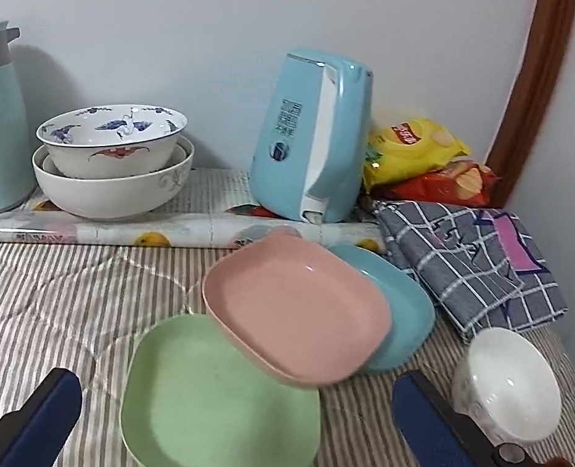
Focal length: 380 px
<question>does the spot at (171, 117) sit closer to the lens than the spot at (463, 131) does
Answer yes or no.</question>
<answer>Yes</answer>
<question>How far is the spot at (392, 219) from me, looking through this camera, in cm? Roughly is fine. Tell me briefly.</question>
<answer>43 cm, roughly.</answer>
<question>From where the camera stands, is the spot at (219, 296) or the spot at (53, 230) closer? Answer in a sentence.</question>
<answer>The nearer one is the spot at (219, 296).</answer>
